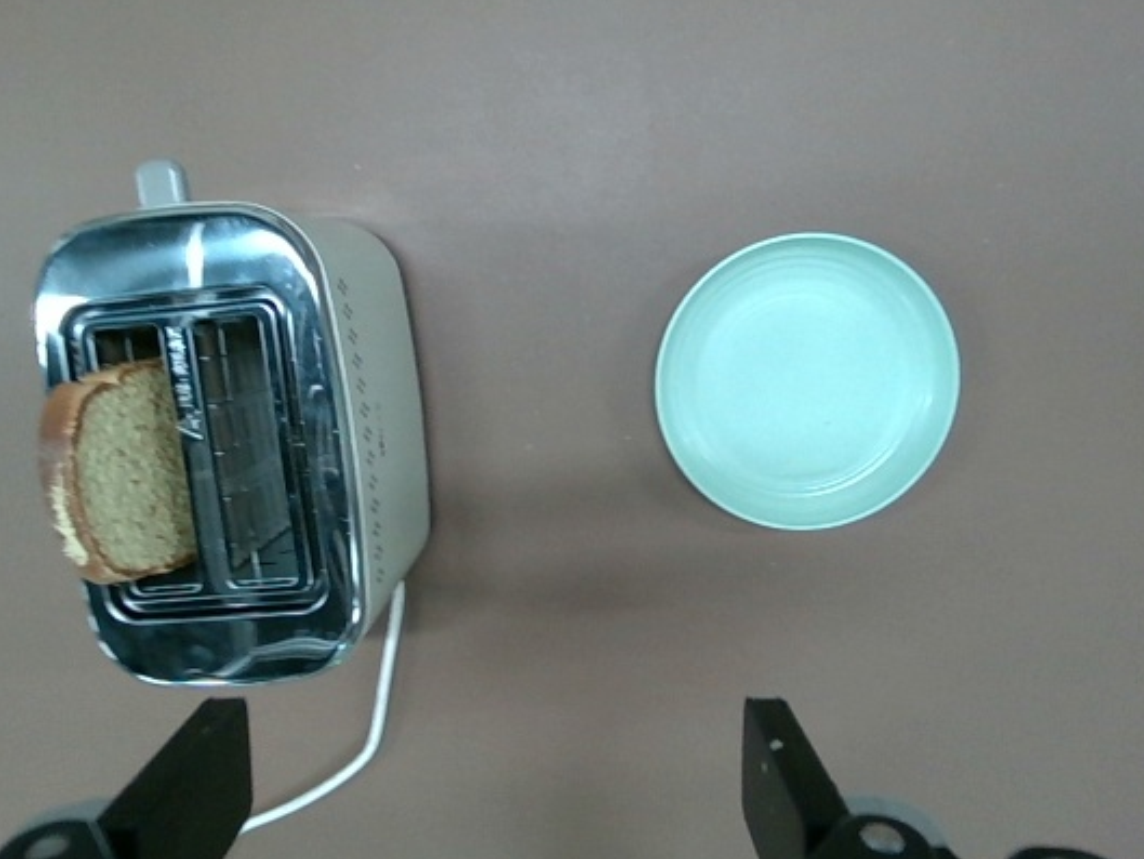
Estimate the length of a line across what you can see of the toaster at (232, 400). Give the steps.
Physical span ≈ 24.6 cm
Edge pixels: (201, 204), (278, 680)
Span in the image = √((278 − 201)² + (680 − 204)²) = 482 px
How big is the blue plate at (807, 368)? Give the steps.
Physical span ≈ 20.0 cm
Edge pixels: (656, 381), (959, 381)
Span in the image = 959 − 656 = 303 px
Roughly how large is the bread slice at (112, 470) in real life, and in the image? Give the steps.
Physical span ≈ 10.2 cm
Edge pixels: (96, 372), (131, 579)
Span in the image = √((131 − 96)² + (579 − 372)²) = 210 px
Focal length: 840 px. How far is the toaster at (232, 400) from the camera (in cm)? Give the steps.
Distance from the camera = focal length × physical span ÷ span in the image = 840 × 24.6 ÷ 482 = 42.9 cm
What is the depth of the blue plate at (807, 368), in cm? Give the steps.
Distance from the camera = focal length × physical span ÷ span in the image = 840 × 20.0 ÷ 303 = 55.4 cm
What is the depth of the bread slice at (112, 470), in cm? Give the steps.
Distance from the camera = focal length × physical span ÷ span in the image = 840 × 10.2 ÷ 210 = 40.8 cm
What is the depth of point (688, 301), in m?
0.557
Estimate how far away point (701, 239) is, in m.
0.569
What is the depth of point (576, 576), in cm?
60.9
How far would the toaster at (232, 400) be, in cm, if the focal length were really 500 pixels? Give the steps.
Distance from the camera = focal length × physical span ÷ span in the image = 500 × 24.6 ÷ 482 = 25.5 cm
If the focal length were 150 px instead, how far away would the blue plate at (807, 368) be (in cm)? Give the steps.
Distance from the camera = focal length × physical span ÷ span in the image = 150 × 20.0 ÷ 303 = 9.9 cm
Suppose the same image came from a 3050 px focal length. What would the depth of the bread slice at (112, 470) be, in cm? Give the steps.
Distance from the camera = focal length × physical span ÷ span in the image = 3050 × 10.2 ÷ 210 = 148.1 cm
